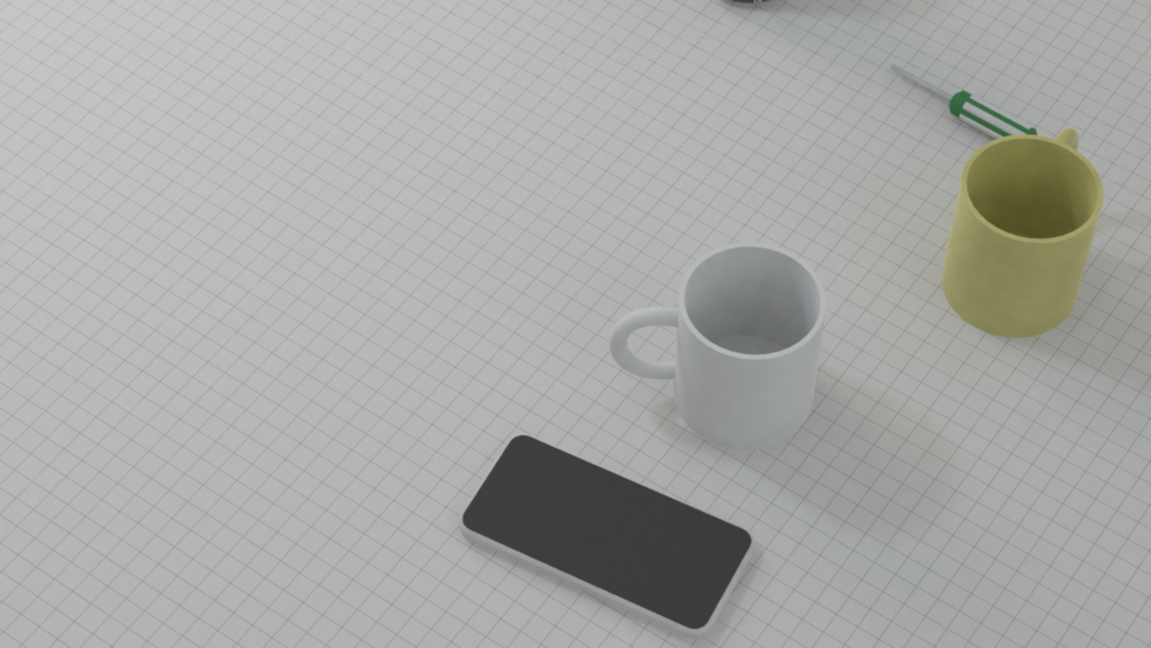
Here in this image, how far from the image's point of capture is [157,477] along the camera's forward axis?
52.04 inches

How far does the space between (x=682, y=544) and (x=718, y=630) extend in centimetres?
5.1

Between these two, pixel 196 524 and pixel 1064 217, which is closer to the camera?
pixel 196 524

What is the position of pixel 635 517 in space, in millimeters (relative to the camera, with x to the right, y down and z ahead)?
(33, 104, 1298)

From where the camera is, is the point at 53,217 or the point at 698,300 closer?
the point at 698,300

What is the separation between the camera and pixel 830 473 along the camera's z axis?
132.5 centimetres

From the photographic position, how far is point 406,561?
129.0 cm

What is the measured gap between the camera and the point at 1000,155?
136.6cm

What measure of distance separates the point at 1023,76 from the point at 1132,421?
263 millimetres

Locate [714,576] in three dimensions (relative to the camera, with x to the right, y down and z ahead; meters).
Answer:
(0.074, 0.133, 1.276)

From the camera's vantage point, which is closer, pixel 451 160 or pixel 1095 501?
pixel 1095 501

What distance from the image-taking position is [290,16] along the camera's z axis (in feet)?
5.026

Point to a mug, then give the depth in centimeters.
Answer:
[1028, 205], 140.2 centimeters

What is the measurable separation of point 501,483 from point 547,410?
60mm

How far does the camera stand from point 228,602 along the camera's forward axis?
1275 millimetres

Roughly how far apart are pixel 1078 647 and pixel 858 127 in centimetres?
37.3

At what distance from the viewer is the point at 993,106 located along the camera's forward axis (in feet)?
4.806

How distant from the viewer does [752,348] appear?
4.498 ft
